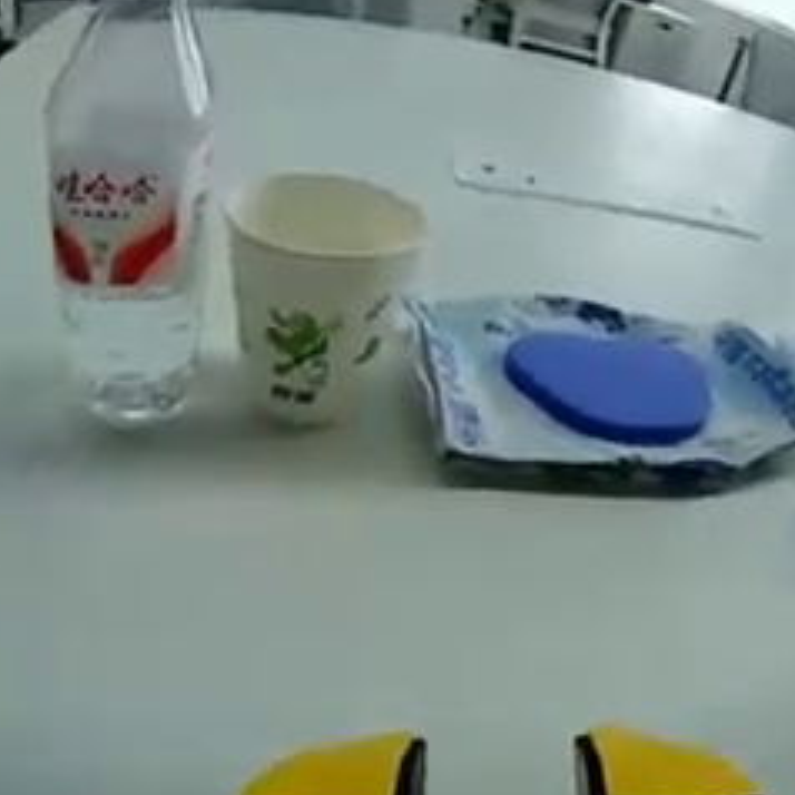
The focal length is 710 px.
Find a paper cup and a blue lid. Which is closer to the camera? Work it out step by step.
Paper cup: pixel (292, 319), depth ~ 23.0 cm
Blue lid: pixel (632, 392), depth ~ 32.4 cm
Comparison: 23.0 < 32.4
Answer: paper cup
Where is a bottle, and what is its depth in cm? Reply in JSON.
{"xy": [128, 118], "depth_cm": 16.9}
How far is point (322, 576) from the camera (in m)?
0.22
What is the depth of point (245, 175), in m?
0.42
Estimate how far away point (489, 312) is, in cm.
34.4
